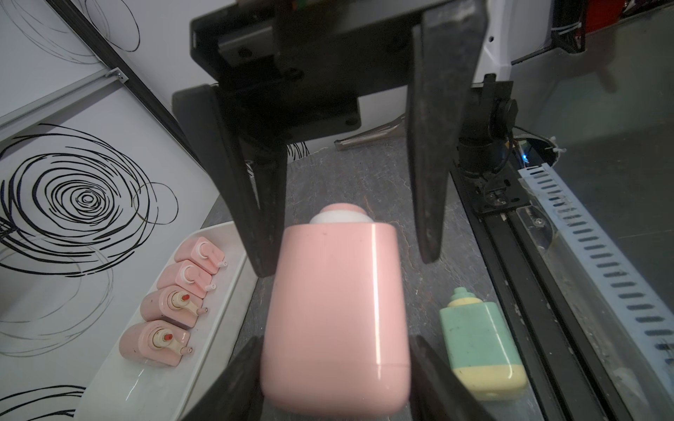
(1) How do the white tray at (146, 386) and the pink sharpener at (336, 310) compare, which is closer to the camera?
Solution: the pink sharpener
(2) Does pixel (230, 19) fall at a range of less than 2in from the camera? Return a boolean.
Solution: false
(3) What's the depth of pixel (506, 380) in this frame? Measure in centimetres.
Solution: about 18.3cm
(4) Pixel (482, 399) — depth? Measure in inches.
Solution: about 8.1in
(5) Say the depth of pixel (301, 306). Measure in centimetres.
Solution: about 8.7cm
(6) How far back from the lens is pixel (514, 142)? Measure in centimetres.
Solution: about 41.6cm
